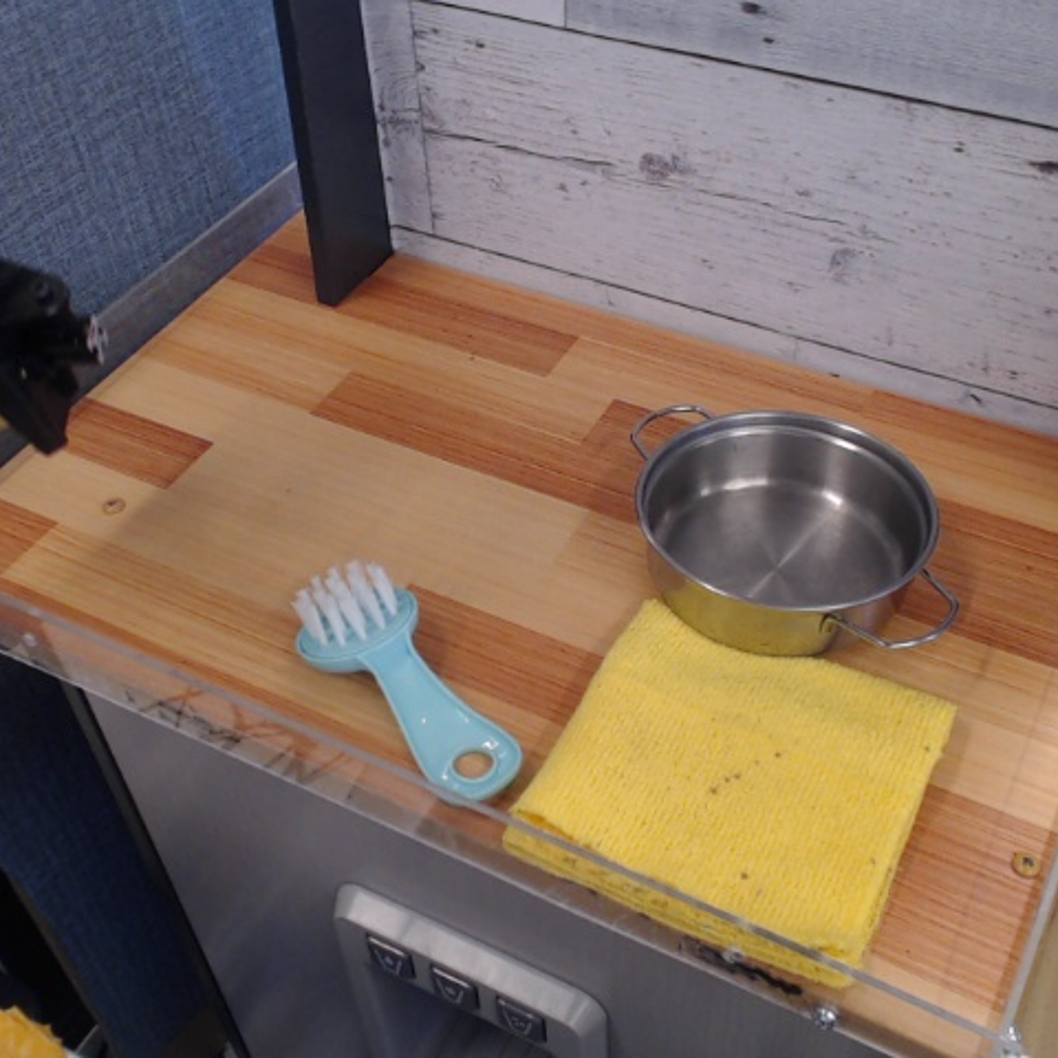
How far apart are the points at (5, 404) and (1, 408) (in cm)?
0.3
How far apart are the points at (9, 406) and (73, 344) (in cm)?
3.0
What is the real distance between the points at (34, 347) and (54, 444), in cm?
4.2
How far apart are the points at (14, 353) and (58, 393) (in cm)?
4.3
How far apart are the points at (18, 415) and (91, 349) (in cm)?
3.4
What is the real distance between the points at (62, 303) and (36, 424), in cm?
5.2
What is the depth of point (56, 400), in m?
0.413
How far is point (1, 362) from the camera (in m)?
0.370
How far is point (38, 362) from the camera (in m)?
0.381
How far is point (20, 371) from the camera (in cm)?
37.5
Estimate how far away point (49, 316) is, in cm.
35.8
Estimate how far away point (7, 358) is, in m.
0.370
